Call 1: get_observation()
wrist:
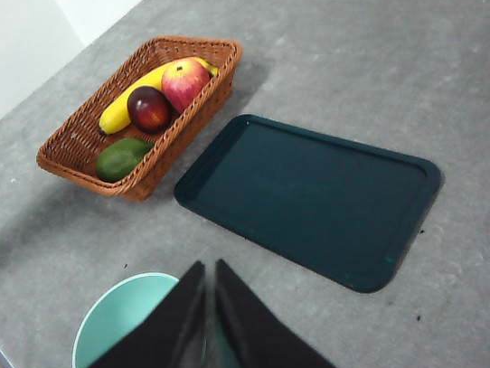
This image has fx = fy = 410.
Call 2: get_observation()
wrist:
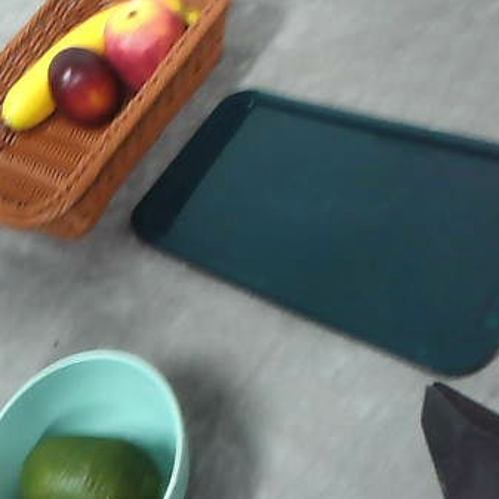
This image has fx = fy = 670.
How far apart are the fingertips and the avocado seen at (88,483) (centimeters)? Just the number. 24.2
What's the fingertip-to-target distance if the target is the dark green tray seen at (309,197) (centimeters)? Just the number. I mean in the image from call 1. 34.1
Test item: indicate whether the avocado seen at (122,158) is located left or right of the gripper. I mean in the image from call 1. left
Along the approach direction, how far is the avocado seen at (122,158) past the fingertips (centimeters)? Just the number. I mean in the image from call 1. 37.6
